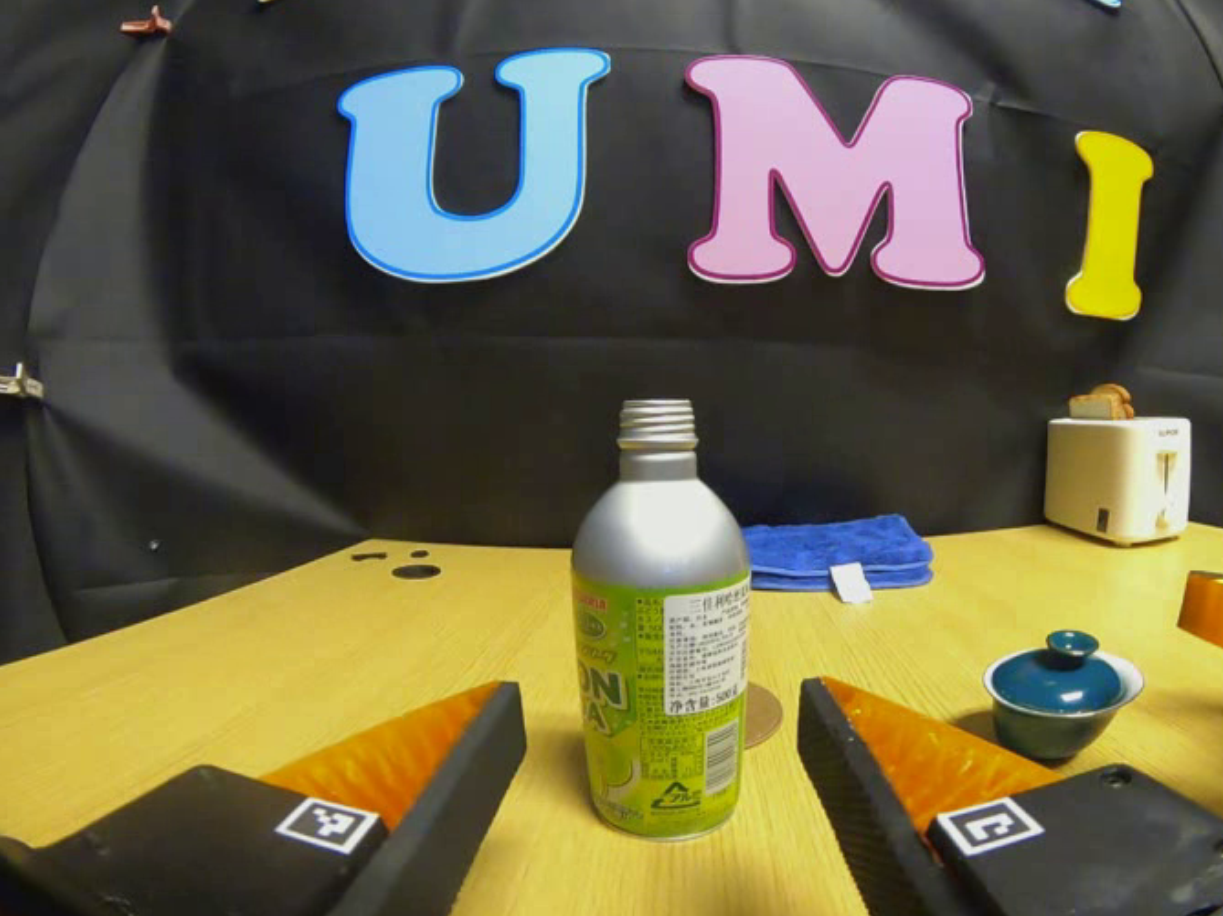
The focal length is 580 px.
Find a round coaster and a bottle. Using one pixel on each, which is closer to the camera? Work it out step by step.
Round coaster: at (766, 713), depth ≈ 29.1 cm
Bottle: at (660, 571), depth ≈ 17.5 cm
Compare the depths: 17.5 < 29.1
Closer to the camera: bottle
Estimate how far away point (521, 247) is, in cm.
57.3
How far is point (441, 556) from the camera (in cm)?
63.1
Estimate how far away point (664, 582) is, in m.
0.174
